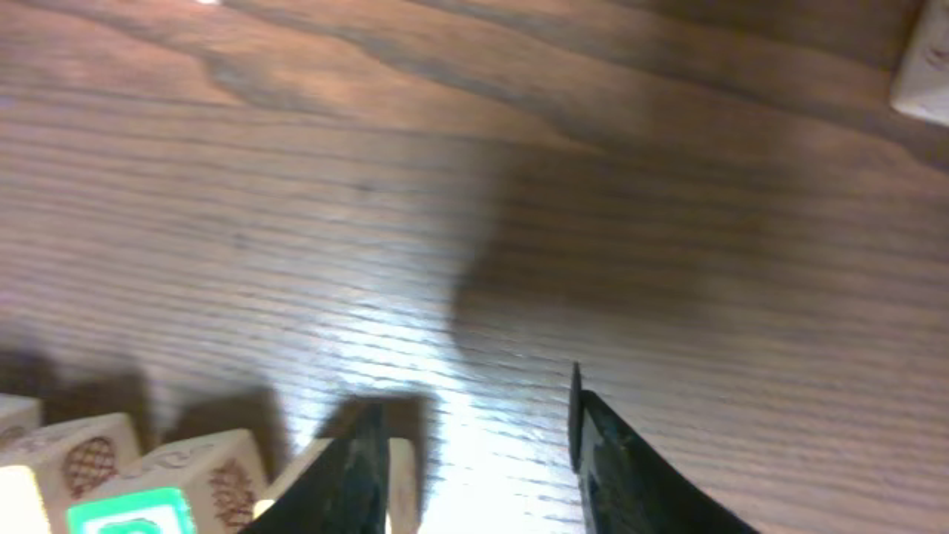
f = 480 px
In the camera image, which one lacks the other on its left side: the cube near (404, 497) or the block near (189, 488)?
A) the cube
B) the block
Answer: B)
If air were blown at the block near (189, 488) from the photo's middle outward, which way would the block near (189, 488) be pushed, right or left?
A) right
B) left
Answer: B)
